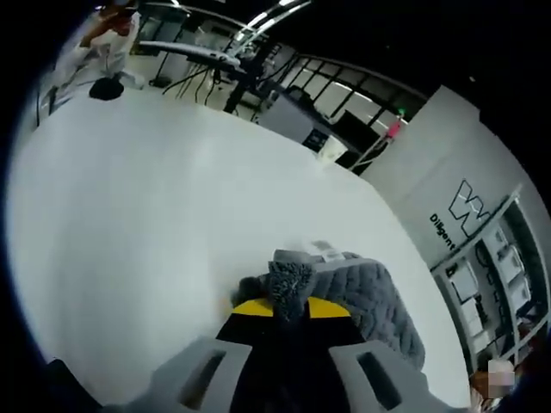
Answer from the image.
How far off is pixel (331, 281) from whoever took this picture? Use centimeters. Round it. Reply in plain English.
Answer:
The depth of pixel (331, 281) is 13 centimeters.
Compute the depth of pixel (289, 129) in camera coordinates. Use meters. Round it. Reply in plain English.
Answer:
From the viewpoint of this photo, pixel (289, 129) is 2.08 meters away.
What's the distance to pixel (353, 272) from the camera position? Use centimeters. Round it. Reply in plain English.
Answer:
Pixel (353, 272) has a depth from the camera of 14 centimeters.
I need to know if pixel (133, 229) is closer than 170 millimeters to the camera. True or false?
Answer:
True
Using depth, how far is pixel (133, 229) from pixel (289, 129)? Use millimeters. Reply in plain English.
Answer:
The estimated distance from pixel (289, 129) to pixel (133, 229) is 2250 millimeters.
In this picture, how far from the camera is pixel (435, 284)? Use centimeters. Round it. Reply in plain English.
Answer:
The z-distance from the camera to pixel (435, 284) is 55 centimeters.
